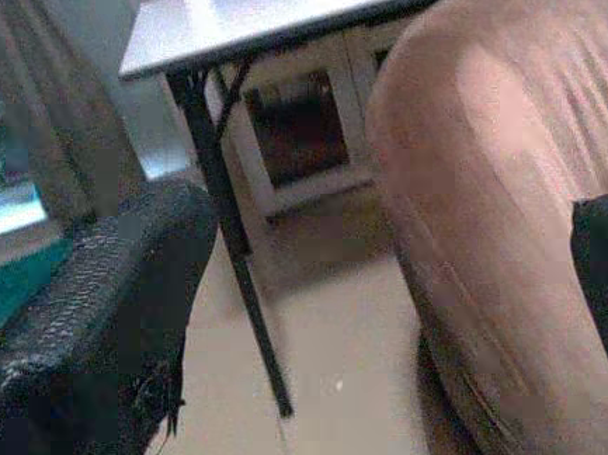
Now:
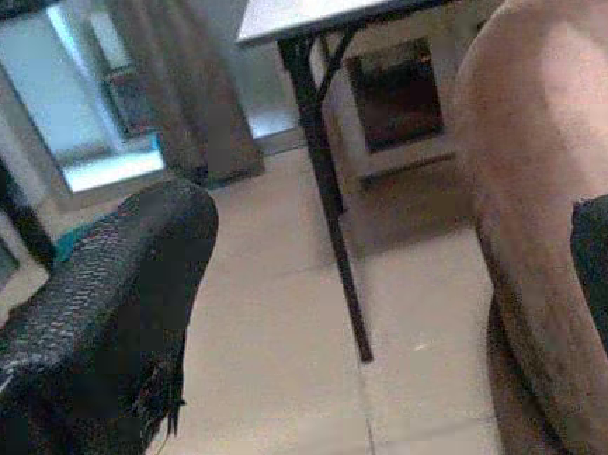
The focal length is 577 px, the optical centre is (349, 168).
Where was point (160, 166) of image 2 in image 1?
[42, 216]
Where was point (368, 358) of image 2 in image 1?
[288, 412]
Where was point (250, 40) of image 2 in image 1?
[136, 73]
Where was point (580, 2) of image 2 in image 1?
[488, 23]
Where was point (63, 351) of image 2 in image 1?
on the gripper
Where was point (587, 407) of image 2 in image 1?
out of view
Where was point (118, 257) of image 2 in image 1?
on the gripper
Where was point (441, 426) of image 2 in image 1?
out of view
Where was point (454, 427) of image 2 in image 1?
out of view
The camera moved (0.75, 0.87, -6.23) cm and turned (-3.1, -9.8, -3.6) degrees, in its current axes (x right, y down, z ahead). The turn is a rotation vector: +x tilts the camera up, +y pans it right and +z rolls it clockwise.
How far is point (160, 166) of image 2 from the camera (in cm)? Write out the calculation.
Match in image 1: (42, 216)
Lens distortion: small
With the camera's turn undone = (42, 216) rotated by (3.1, 9.8, 3.6) degrees = (158, 167)
Parallax in x = 158 - 160 = -2 px, too small to triangulate
Depth: about 197.0 cm
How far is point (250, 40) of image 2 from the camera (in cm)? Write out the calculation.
Match in image 1: (136, 73)
Lens distortion: small
With the camera's turn undone = (136, 73) rotated by (3.1, 9.8, 3.6) degrees = (248, 36)
Parallax in y = 36 - 40 = -4 px, too small to triangulate
Depth: about 81.4 cm
